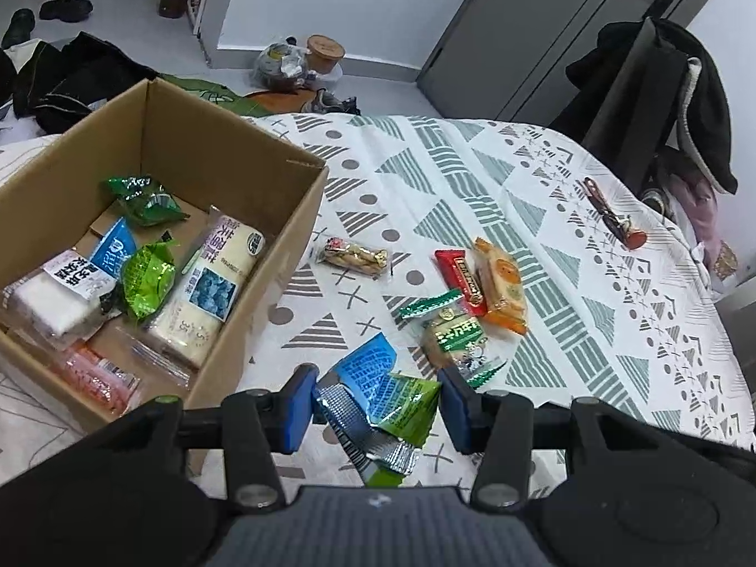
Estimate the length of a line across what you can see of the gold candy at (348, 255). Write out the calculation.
Real span ≈ 5.4 cm
Edge pixels: (322, 249), (388, 265)
Span in the image = √((388 - 322)² + (265 - 249)²) = 68 px
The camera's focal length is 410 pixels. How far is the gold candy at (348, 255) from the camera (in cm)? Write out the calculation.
Depth = focal length × real span / span in the image = 410 × 5.4 / 68 = 32.6 cm
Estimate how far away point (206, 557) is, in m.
0.044
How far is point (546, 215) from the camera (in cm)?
52.5
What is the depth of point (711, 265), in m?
0.809
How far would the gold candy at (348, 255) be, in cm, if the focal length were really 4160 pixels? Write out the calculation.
Depth = focal length × real span / span in the image = 4160 × 5.4 / 68 = 330.4 cm
